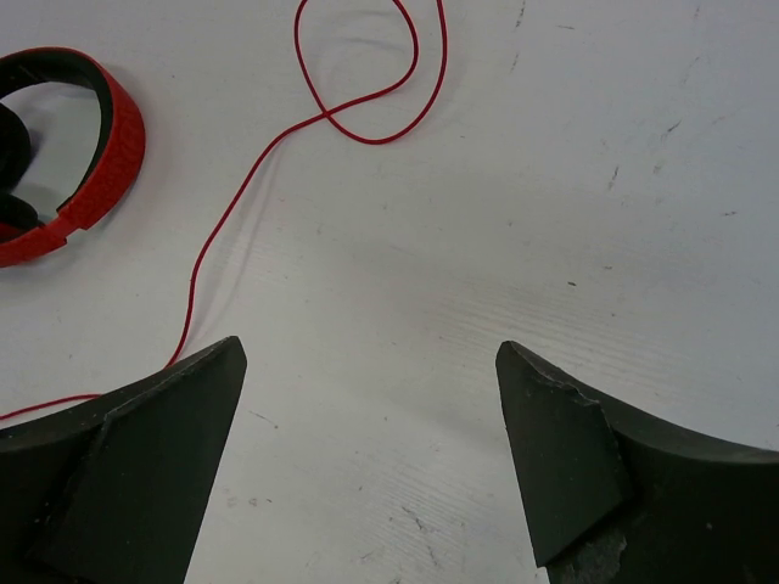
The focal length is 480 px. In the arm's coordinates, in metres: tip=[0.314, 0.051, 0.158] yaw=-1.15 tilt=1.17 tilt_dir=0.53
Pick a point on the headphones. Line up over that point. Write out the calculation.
Headphones: pixel (28, 240)
Spot straight below the gripper: (442, 389)
Gap right in the image ≈ -0.297 m
Gap up in the image ≈ 0.109 m
Image right, in the arm's axes = (cos(yaw), sin(yaw)) = (cos(-1.15), sin(-1.15)) = (0.408, -0.913)
Image up, in the arm's axes = (-sin(yaw), cos(yaw)) = (0.913, 0.408)
Move = gap right × image right + gap up × image up = -0.297 × (0.408, -0.913) + 0.109 × (0.913, 0.408) = (-0.022, 0.316) m
Goal = tip + move = (0.314, 0.051) + (-0.022, 0.316) = (0.292, 0.367) m
Length of the move = √((-0.022)² + 0.316²) = 0.317 m
Lined up before moving (within 0.02 m)? 0.317 ≥ 0.02, so no
